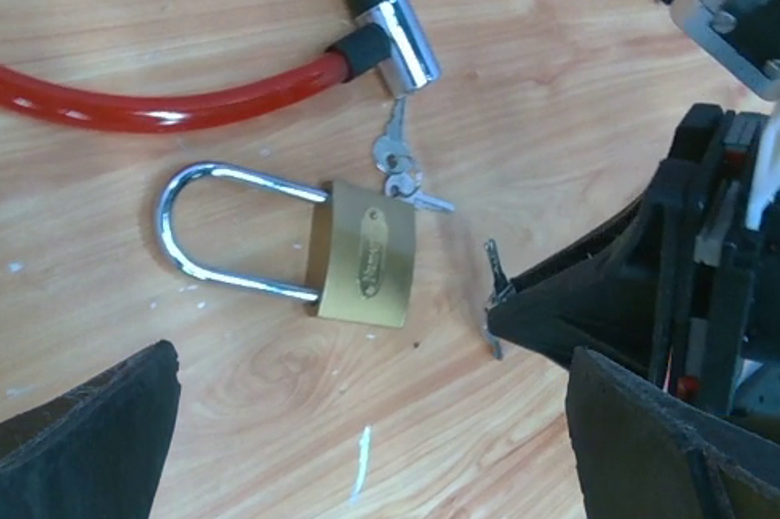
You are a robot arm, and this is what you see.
1. Would the fingertips overshoot the level of the small silver key near [400, 187] were the gripper moved 14 inches forward along its axis?
Yes.
2. What 3D move in camera directions (left/right, up/down, forward/back) takes the small silver key near [400, 187] to the position of the padlock near [362, 249]? Report lengths in inches.
Left 0.7 inches, down 1.2 inches, back 1.2 inches.
